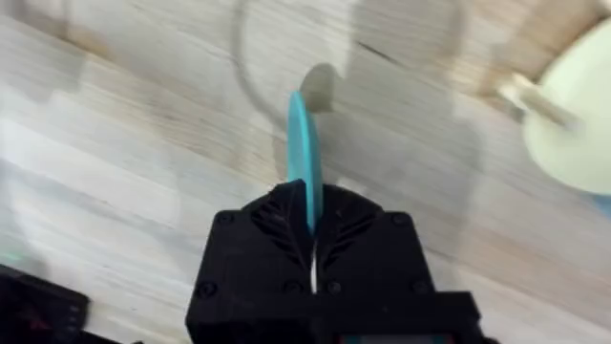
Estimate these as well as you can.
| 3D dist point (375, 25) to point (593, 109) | 13 cm |
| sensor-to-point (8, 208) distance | 35 cm |
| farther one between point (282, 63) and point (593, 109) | point (282, 63) |
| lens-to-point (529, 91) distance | 22 cm |
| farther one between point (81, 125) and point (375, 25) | point (81, 125) |
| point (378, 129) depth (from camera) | 27 cm |
